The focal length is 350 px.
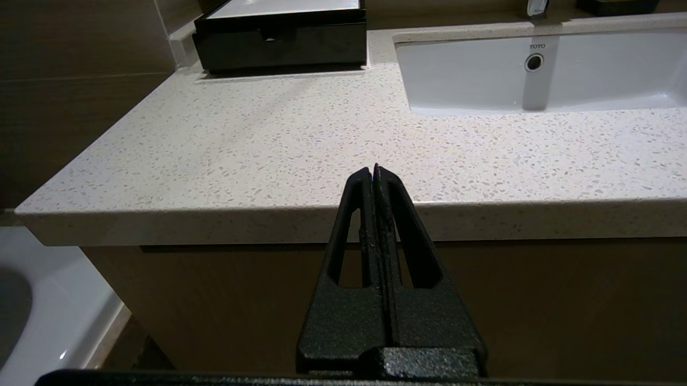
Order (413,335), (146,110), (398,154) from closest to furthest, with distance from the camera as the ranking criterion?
(413,335) < (398,154) < (146,110)

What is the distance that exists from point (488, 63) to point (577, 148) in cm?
34.5

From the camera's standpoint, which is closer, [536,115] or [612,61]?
[536,115]

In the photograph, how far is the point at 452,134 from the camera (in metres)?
0.311

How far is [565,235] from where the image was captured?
0.848ft

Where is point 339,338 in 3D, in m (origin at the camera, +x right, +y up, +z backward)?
(-0.001, -0.029, -0.073)

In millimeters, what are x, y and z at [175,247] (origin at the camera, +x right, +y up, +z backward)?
(-144, -42, -301)

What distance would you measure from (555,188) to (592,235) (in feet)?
0.161

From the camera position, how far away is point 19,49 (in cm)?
50.0

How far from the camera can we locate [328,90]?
40.3cm

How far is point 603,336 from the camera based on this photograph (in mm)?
371

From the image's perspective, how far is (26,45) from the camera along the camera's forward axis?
1.627 ft

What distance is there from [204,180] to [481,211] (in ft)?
0.702

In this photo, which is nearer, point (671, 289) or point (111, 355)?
point (671, 289)

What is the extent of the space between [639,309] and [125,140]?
1.721 feet

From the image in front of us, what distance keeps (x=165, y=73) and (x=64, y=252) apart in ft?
1.049

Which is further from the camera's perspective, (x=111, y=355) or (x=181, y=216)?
(x=111, y=355)

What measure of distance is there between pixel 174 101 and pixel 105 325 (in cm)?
31.2

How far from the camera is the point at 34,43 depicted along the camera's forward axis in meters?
0.493

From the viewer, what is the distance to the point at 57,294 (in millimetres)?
483

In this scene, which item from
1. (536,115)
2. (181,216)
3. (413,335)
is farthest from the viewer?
(536,115)

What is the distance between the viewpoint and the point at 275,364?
1.477 feet

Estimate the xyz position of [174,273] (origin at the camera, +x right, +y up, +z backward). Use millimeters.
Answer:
(-158, -70, -327)
